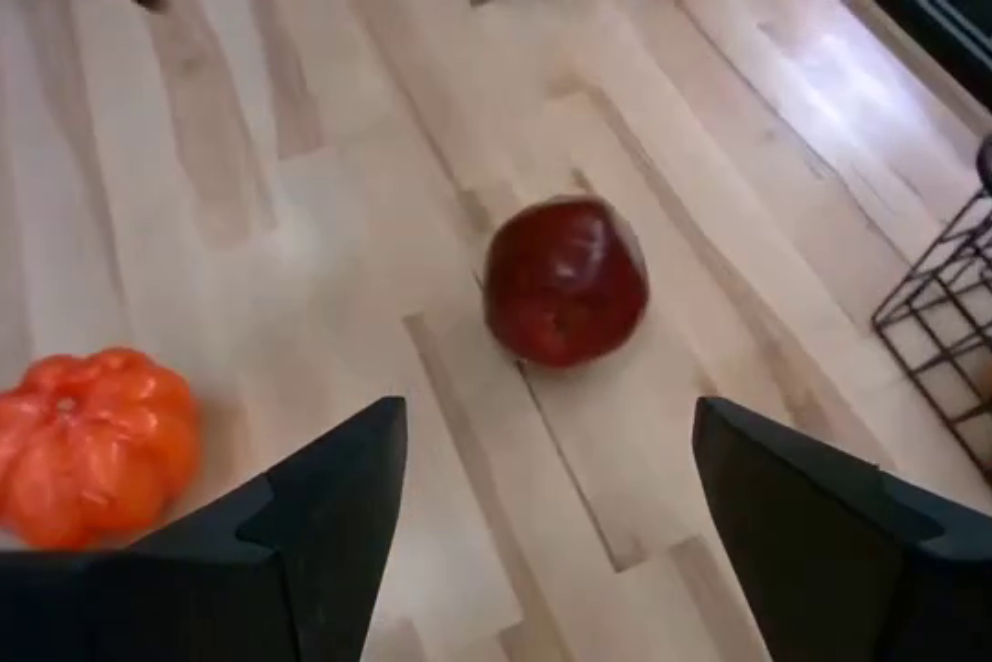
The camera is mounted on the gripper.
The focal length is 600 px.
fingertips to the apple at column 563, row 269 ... 14.4 cm.
